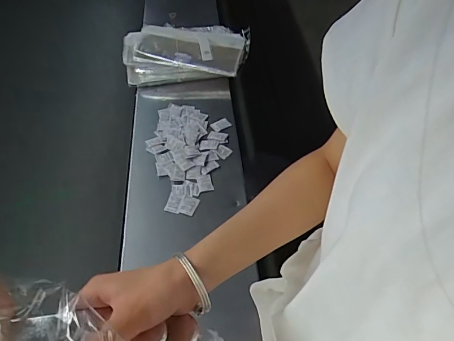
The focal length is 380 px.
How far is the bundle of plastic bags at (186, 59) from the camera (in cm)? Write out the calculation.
Edge pixels: (122, 56), (248, 51)
True size: about 33.2 cm
Size in the image = sqrt((248 - 122)^2 + (56 - 51)^2) = 126 px
Distance from the camera = focal length * true size / size in the image = 380 * 33.2 / 126 = 100.1 cm
